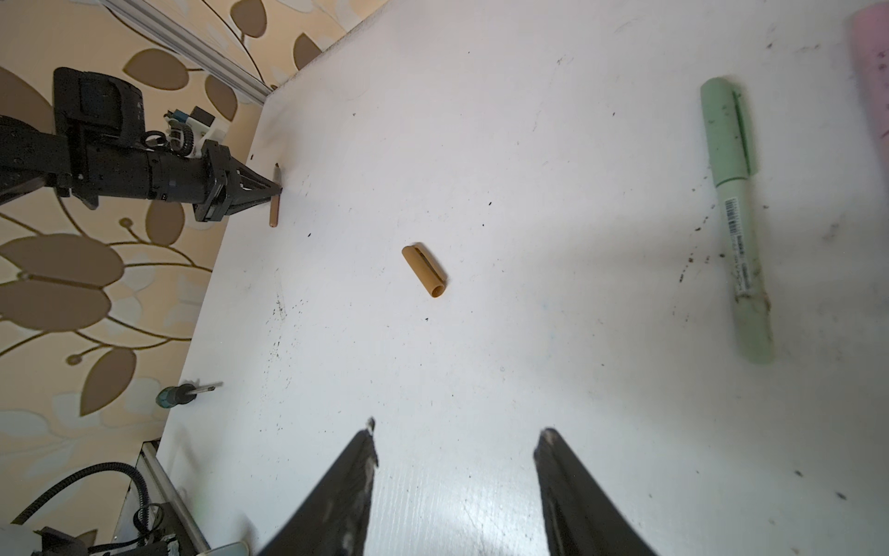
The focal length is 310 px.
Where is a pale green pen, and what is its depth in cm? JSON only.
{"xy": [727, 126], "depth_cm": 15.8}
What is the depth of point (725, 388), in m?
0.143
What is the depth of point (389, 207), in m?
0.327
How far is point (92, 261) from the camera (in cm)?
54.7
